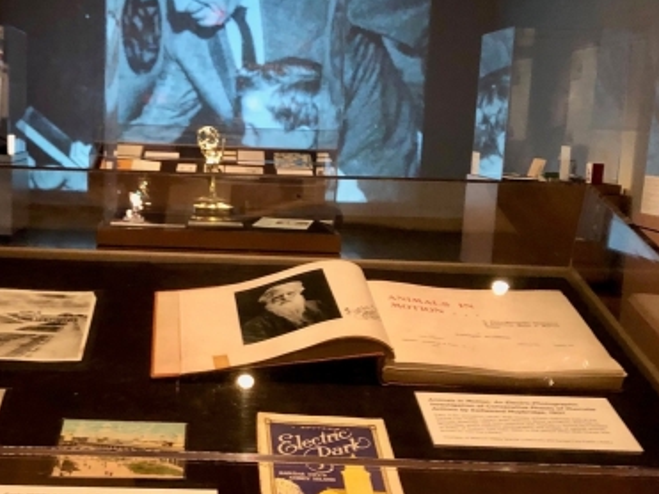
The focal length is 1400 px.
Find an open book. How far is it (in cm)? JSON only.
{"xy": [382, 331], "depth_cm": 154.7}
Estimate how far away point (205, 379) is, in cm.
153.1
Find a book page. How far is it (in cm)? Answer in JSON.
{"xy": [487, 329], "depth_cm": 163.1}
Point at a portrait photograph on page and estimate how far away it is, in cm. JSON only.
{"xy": [285, 306], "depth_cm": 161.9}
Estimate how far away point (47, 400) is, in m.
1.48
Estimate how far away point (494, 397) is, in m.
1.51
